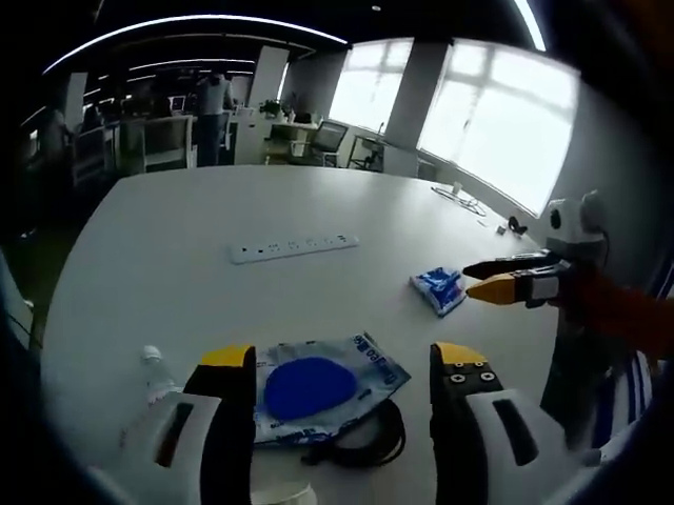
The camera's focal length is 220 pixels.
The pouch located at <322, 384> lies at roughly 22 centimeters from the camera.
The camera is separated from the tabletop located at <158, 242> by 34 centimeters.
The z-distance from the camera to point <231, 170> is 74 centimeters.
Of point <353, 438> and point <383, 80>, the camera is closer to point <353, 438>.
